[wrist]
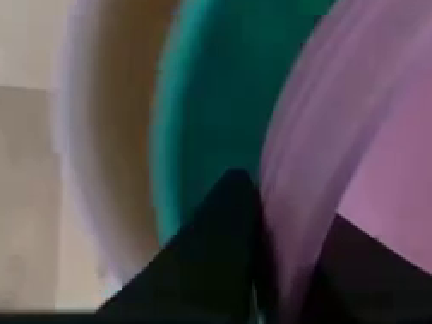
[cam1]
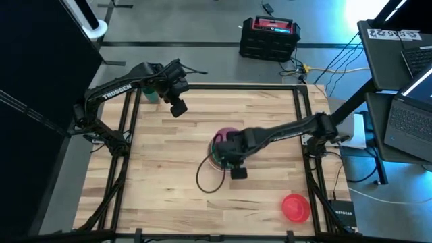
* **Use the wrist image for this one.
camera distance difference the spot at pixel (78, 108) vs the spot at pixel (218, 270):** 17.0 cm.
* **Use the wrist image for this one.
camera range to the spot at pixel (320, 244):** 7.6 cm.
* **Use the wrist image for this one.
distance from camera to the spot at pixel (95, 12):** 23.0 cm.
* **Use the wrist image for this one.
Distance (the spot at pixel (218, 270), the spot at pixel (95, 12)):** 18.5 cm.
